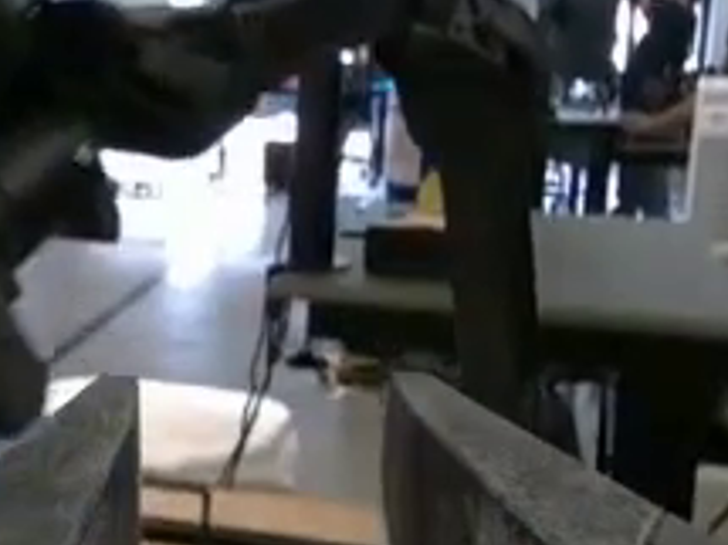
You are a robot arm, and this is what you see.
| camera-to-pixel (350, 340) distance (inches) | 44.5 |
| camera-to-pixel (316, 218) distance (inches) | 44.8 |
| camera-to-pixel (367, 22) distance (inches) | 19.2 |
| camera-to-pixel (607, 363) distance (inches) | 41.1 |
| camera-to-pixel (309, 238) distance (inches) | 45.0 |
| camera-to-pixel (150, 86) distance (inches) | 15.1 |
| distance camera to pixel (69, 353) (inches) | 137.0 |
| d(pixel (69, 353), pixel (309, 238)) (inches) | 99.3 |
